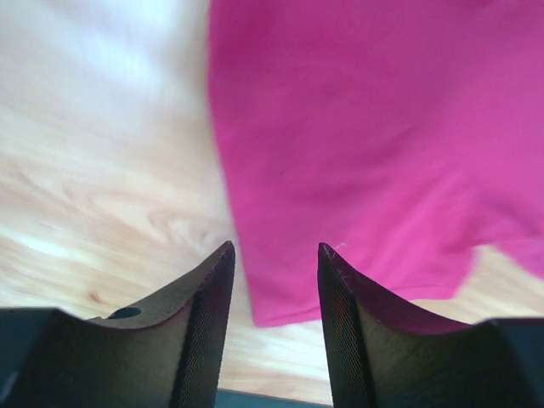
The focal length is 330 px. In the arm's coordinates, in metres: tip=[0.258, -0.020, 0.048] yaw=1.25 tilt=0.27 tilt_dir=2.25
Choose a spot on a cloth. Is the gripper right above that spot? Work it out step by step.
Cloth: pixel (378, 123)
Spot straight below the gripper: (264, 199)
Error right in the picture: about 0.057 m
Error up in the picture: about 0.042 m
Picture right, in the arm's axes = (cos(yaw), sin(yaw)) = (cos(1.25), sin(1.25)) = (0.315, 0.949)
Picture up, in the arm's axes = (-sin(yaw), cos(yaw)) = (-0.949, 0.315)
Move = error right * picture right + error up * picture up = 0.057 * (0.315, 0.949) + 0.042 * (-0.949, 0.315) = (-0.022, 0.067) m
Goal = tip + move = (0.258, -0.020) + (-0.022, 0.067) = (0.236, 0.047) m
Distance to move = sqrt((-0.022)^2 + 0.067^2) = 0.071 m
Lined up (within 0.02 m)? 0.071 >= 0.02, so no
